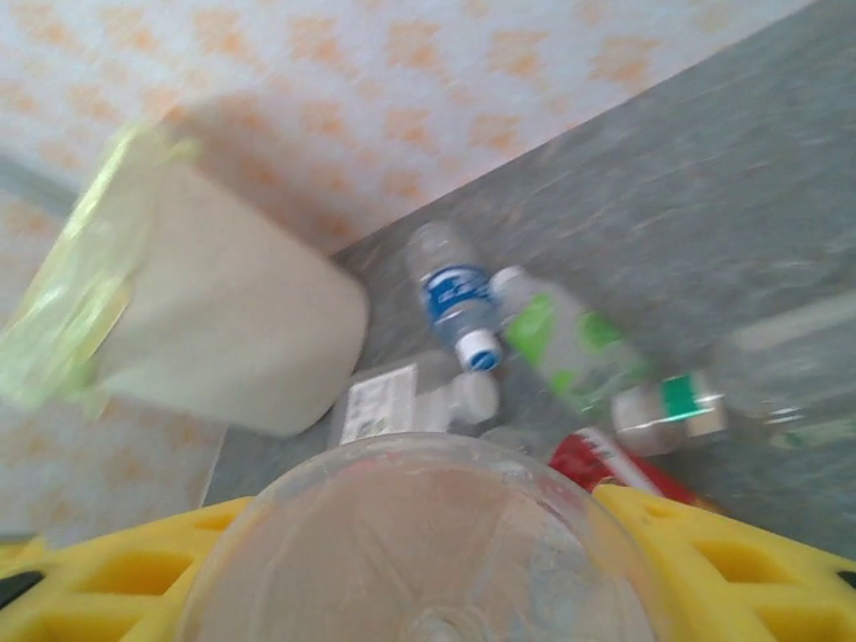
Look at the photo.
Q: distance camera the white cap at (479, 353)
A: Roughly 41.5 cm.
Q: check: width of the white cap at (479, 353) < 2 cm? Answer yes or no.
A: No.
